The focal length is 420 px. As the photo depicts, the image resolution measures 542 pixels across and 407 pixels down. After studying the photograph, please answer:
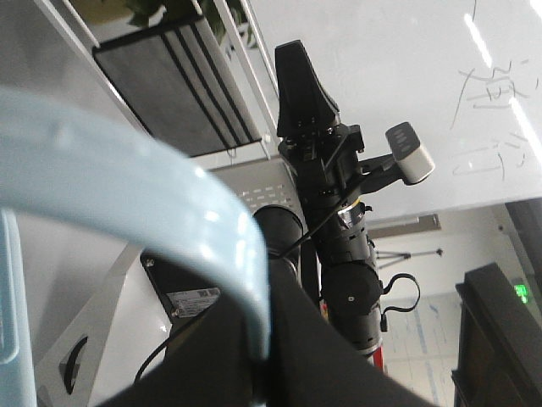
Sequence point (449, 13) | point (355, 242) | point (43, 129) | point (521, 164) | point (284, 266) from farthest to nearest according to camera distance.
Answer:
point (521, 164) → point (449, 13) → point (355, 242) → point (284, 266) → point (43, 129)

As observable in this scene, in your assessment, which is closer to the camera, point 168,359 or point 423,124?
point 168,359

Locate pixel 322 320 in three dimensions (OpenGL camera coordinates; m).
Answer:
(0.012, -0.028, -0.084)

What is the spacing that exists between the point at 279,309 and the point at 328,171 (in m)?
0.27

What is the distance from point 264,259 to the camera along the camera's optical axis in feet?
0.28

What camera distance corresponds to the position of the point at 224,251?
7.1cm

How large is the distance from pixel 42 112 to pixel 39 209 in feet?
0.05

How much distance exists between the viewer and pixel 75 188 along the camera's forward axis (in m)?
0.06

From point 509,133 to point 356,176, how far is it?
85.8cm

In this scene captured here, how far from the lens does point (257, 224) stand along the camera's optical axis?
1.412 feet

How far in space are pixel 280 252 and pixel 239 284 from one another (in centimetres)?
31.9

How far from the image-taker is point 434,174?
1.31 meters

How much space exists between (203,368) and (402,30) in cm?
90.3

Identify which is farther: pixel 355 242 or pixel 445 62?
pixel 445 62

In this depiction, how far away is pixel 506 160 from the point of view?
109.7 centimetres

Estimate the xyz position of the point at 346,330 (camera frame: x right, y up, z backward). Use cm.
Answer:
(8.4, -14.8, -42.0)

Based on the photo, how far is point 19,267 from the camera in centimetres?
27.8

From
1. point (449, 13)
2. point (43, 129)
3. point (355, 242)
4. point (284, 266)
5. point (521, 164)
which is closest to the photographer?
point (43, 129)

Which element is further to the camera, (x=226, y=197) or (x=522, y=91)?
(x=522, y=91)

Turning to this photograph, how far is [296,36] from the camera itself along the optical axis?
3.313ft

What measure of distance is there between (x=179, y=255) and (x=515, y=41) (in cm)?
98.7

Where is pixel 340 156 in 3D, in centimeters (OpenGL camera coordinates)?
(6.5, 2.3, -35.3)

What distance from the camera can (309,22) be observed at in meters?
0.85
